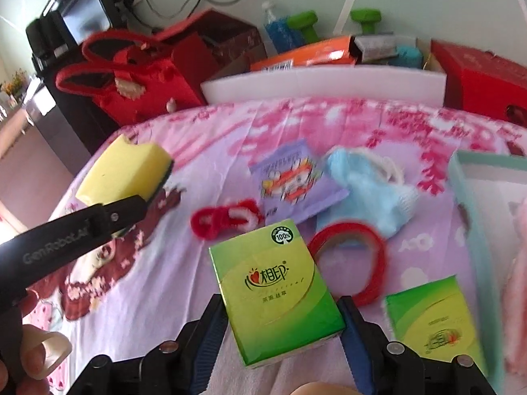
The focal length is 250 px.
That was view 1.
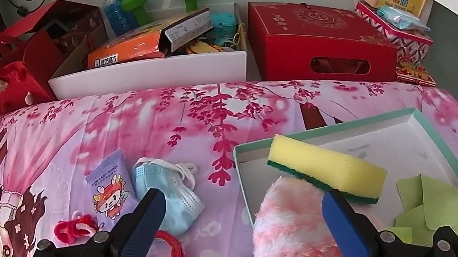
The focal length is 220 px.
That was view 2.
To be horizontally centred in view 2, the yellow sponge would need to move left.
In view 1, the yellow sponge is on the left.
